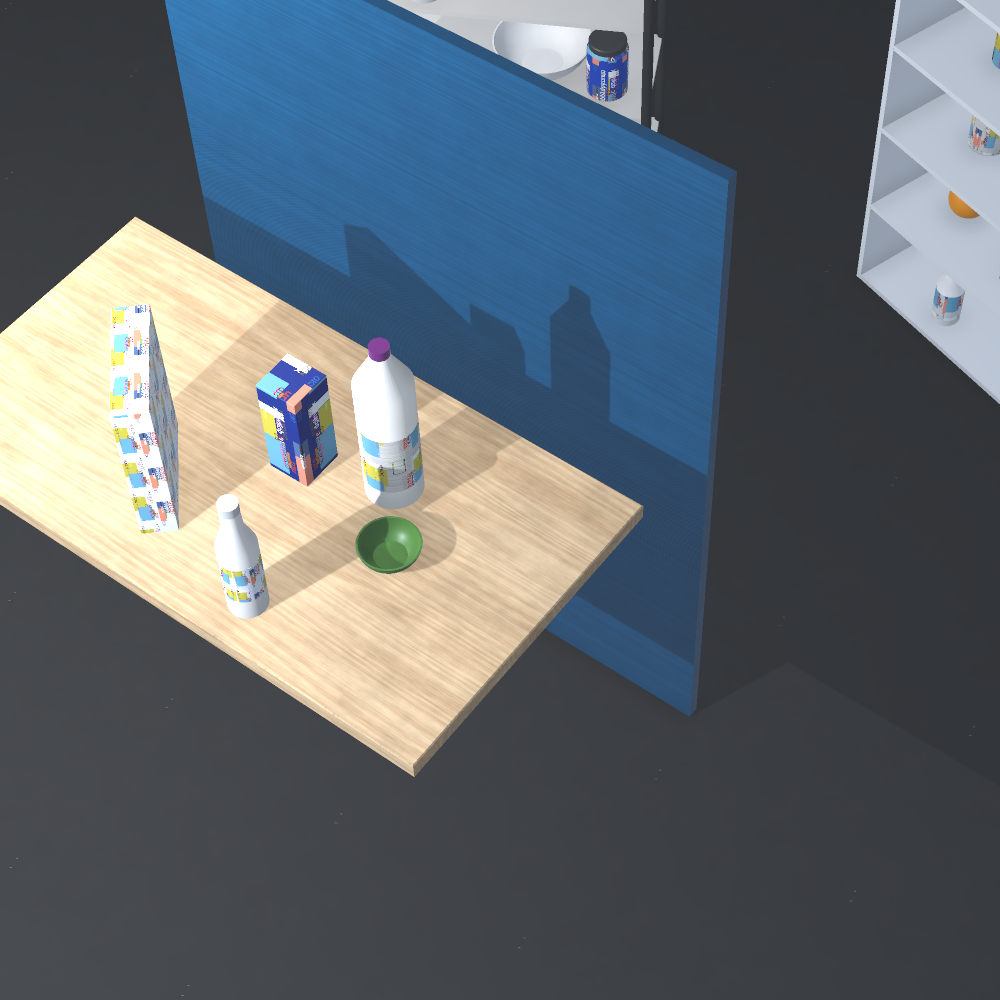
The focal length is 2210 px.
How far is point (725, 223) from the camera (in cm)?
291.5
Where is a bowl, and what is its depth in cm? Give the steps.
Pixel: (389, 544)
Edge pixels: (367, 566), (411, 522)
Size in the image = √((411 - 367)² + (566 - 522)²) = 62 px
Physical size ≈ 8.9 cm
Distance = focal length × physical size / size in the image = 2210 × 8.9 / 62 = 317.2 cm
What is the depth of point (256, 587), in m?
3.065
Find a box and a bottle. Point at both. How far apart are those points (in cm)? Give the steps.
Box: pixel (297, 419), depth ≈ 312.6 cm
Bottle: pixel (239, 562), depth ≈ 300.5 cm
Offset across the image ≈ 21.0 cm
Depth offset = 312.6 - 300.5 = 12.1 cm
Total distance = √(offset across the image² + depth offset²) = √(21.0² + 12.1²) = 24.2 cm
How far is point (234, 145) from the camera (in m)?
3.566
